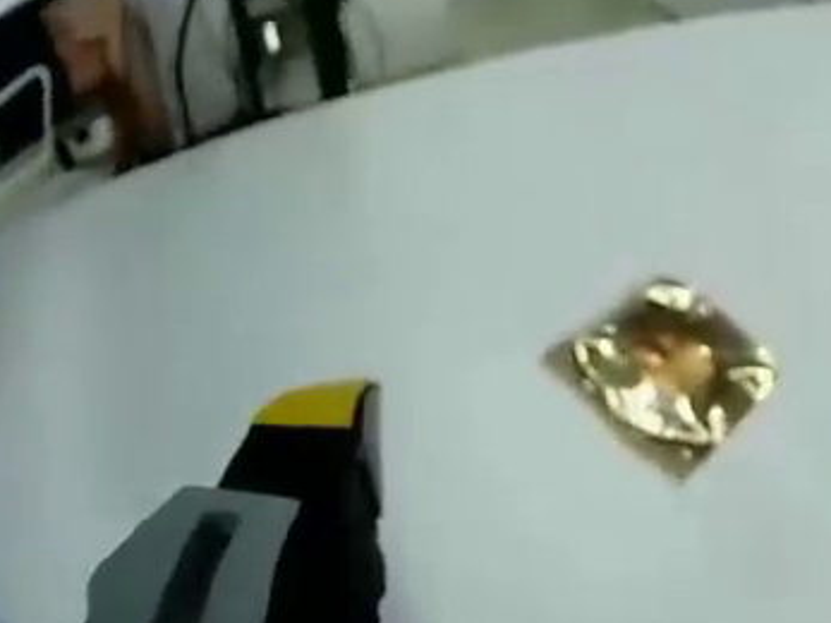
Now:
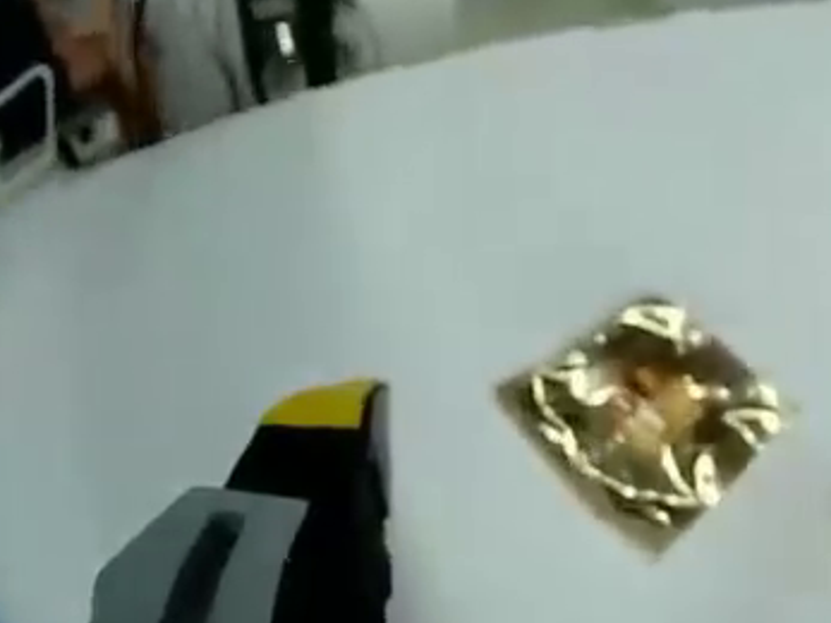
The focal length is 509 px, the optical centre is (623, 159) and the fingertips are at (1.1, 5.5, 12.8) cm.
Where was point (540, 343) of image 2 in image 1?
[578, 317]
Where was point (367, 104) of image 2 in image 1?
[389, 113]
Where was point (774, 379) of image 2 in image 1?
[769, 344]
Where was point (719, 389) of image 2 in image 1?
[724, 351]
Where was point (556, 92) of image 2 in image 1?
[567, 97]
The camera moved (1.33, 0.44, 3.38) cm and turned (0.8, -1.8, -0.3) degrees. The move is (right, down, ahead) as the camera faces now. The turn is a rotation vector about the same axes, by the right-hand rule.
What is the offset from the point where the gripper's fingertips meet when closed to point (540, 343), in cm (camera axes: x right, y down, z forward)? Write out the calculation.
Match in image 1: (578, 317)
Lens distortion: small
Without the rotation = (578, 317) rotated by (-0.8, 1.8, 0.3) degrees = (593, 324)
Parallax in x = 593 - 540 = 53 px
Pixels from centre = 593 - 623 = -30 px
Depth = (focal length · move right - pixels from centre · move ahead) / parallax = (509 · 1.33 - (-30) · 3.38) / 53 = (676.97 - (-101.4)) / 53 = 778.37 / 53 = 14.7 cm
Right of the camera ≈ -2.5 cm
Down from the camera ≈ 5.6 cm
From the fingertips = (right, down, depth) - fingertips = (-2.5, 5.6, 14.7) - (1.1, 5.5, 12.8) = (-3.6, 0.1, 1.9) cm
Between the fingers? no
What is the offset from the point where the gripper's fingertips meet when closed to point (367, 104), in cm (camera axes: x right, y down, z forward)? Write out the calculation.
Match in image 1: (389, 113)
Lens distortion: too large to triangulate
Estimated depth ≈ 24.8 cm
Right of the camera ≈ -13.8 cm
Down from the camera ≈ -3.0 cm
From the fingertips = (right, down, depth) - fingertips = (-13.8, -3.0, 24.8) - (1.1, 5.5, 12.8) = (-14.9, -8.5, 12.0) cm
Between the fingers? no
